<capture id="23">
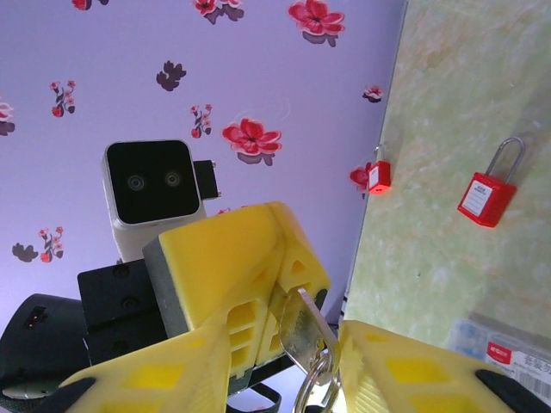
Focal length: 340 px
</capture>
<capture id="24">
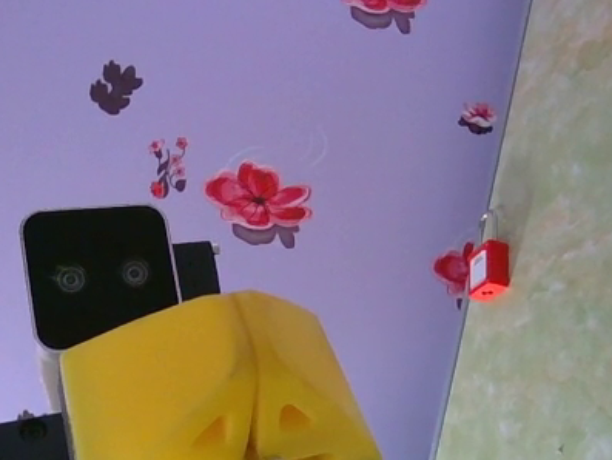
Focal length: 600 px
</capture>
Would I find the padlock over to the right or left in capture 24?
Right
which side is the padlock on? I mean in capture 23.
Right
